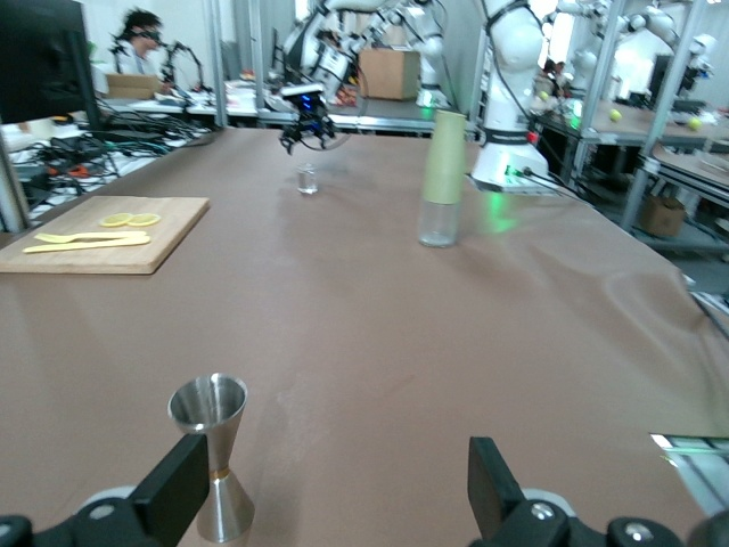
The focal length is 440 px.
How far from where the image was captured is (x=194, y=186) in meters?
1.08

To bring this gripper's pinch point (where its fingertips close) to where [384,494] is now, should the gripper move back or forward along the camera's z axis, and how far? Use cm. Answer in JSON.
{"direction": "forward", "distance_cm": 18.6}

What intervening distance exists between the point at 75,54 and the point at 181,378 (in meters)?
1.32

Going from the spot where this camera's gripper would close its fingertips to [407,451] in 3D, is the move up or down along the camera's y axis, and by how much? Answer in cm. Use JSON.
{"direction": "down", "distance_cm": 9.1}

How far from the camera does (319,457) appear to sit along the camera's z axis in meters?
0.38

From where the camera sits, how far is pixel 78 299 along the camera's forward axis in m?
0.59

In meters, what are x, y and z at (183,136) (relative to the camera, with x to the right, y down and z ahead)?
(-0.696, -0.537, 1.656)

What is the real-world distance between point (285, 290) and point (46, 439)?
329 millimetres

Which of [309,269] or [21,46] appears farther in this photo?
[21,46]

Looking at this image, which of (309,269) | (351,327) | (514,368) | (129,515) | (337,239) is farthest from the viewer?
(337,239)

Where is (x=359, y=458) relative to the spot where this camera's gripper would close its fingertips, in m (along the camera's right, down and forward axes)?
(0.003, 0.093, 0.216)

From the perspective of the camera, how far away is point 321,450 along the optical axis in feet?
1.27

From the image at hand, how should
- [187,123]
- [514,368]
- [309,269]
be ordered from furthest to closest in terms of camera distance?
[187,123] → [309,269] → [514,368]

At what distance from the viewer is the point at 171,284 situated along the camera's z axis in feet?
2.09

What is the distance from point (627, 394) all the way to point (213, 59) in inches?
73.39

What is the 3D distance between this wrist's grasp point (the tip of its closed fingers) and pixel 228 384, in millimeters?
155

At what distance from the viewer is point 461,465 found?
379mm

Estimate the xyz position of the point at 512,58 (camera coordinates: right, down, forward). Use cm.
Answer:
(31.7, -48.5, 96.8)

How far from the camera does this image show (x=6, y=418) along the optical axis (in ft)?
1.31

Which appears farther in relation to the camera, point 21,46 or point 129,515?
point 21,46

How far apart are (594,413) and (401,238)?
477 mm

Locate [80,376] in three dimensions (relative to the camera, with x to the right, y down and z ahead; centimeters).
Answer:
(-30.0, 10.2, 45.5)

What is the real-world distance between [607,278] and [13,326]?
84.8cm

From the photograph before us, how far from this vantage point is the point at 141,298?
0.60 meters

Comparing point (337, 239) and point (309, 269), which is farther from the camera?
point (337, 239)

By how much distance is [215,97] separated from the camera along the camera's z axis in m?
1.83

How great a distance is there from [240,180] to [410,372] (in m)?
0.85
